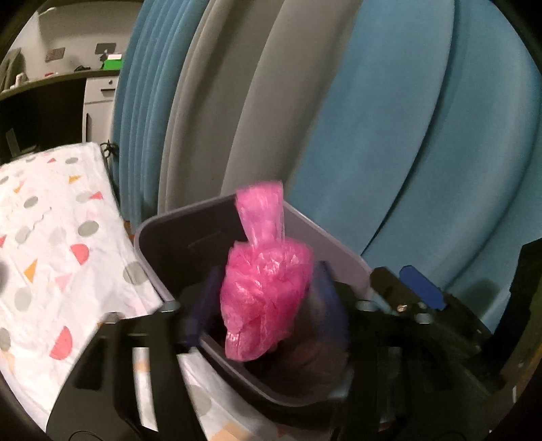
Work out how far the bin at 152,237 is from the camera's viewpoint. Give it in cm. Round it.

19 cm

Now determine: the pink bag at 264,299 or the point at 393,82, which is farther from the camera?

the point at 393,82

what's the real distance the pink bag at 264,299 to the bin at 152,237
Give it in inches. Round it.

6 in

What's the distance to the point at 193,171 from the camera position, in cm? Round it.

37 cm

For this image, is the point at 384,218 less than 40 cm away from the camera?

yes

